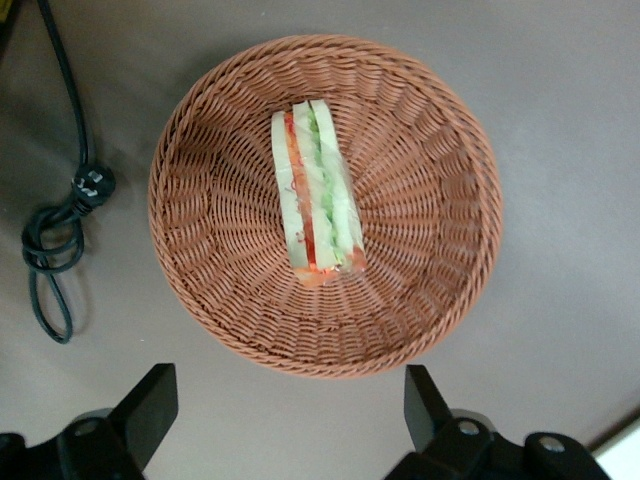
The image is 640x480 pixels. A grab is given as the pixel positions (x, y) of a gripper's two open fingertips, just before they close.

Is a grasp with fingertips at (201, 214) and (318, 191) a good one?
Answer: No

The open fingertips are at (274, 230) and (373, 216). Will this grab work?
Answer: Yes

